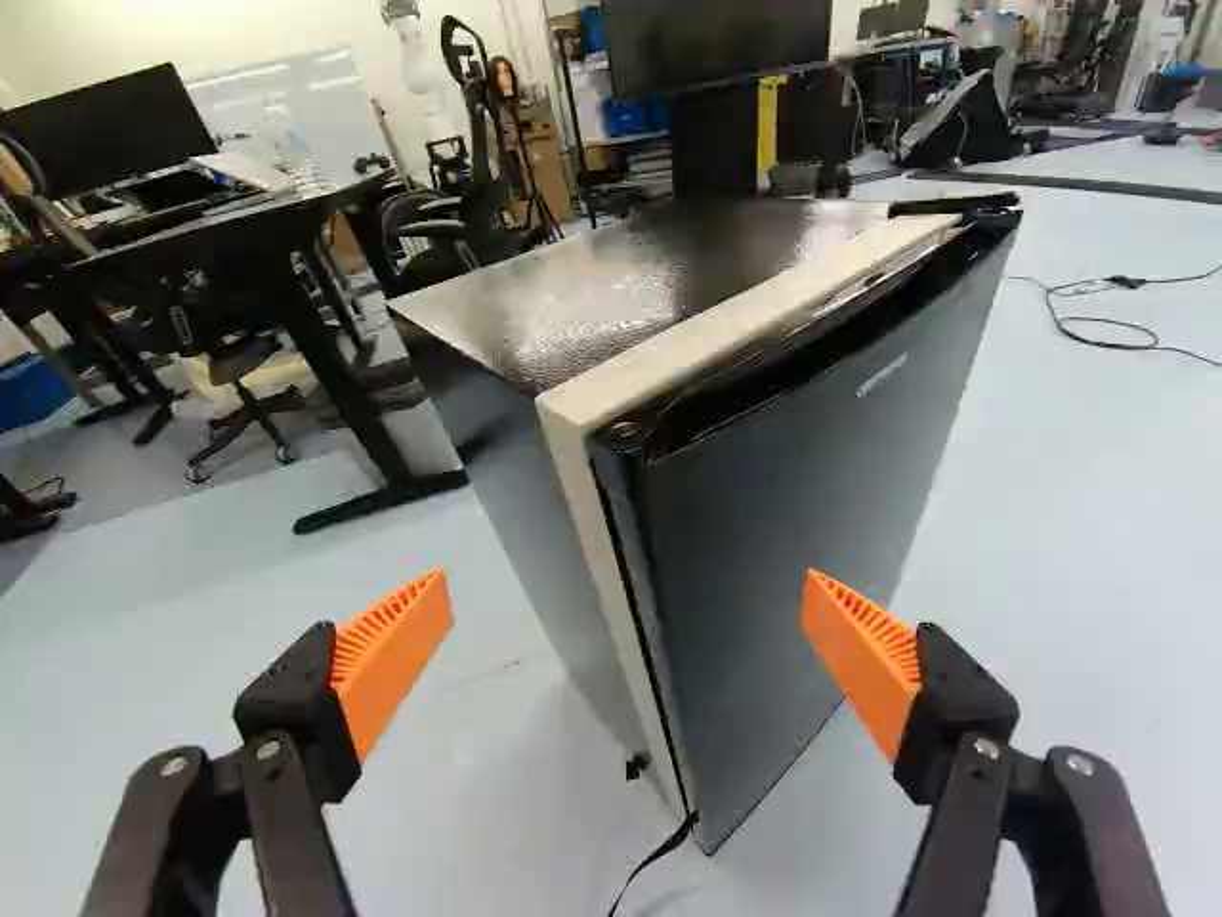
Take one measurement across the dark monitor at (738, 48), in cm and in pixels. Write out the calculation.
Actual span: about 159.7 cm
Edges: (608, 48), (827, 48)
Span in pixels = 827 - 608 = 219 px
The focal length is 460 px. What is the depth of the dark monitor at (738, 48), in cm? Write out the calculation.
Depth = focal length * actual span / span in pixels = 460 * 159.7 / 219 = 335.4 cm
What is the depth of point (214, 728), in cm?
99.6
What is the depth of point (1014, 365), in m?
1.61
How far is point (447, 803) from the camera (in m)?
0.81
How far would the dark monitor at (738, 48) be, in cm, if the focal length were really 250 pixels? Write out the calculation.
Depth = focal length * actual span / span in pixels = 250 * 159.7 / 219 = 182.3 cm
